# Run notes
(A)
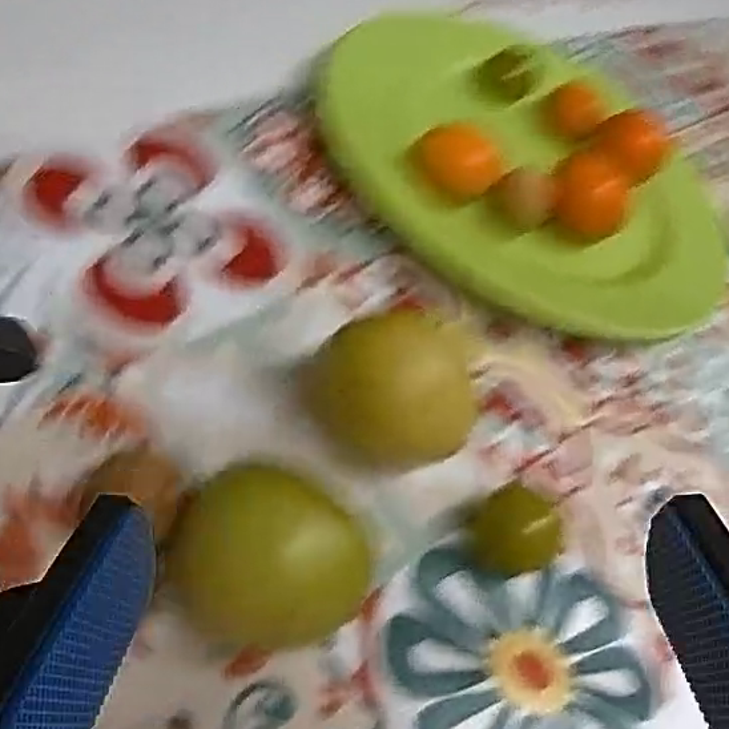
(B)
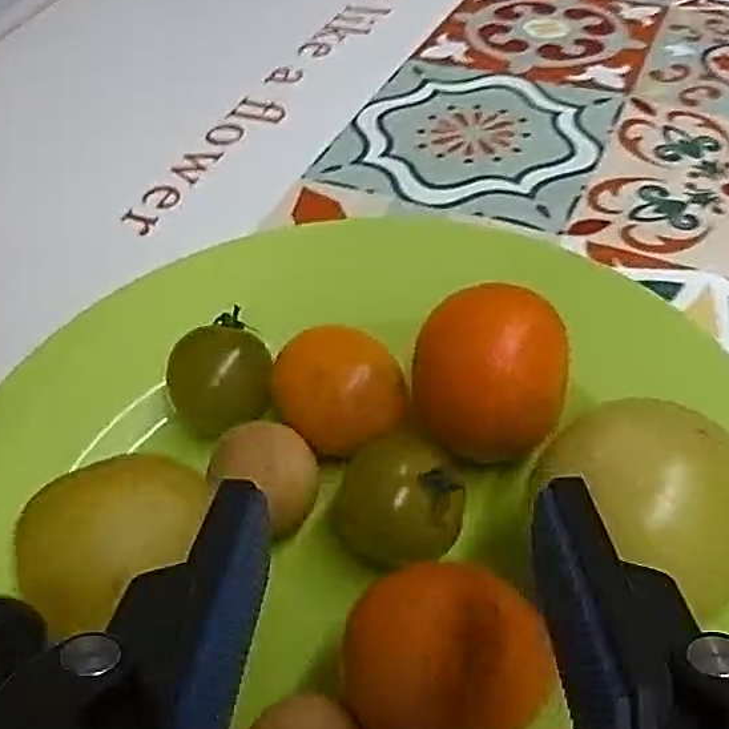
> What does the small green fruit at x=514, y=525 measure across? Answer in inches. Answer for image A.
1.2
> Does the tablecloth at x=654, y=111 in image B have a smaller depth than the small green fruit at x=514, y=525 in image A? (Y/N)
N
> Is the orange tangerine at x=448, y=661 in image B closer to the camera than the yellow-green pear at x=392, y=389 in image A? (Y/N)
Y
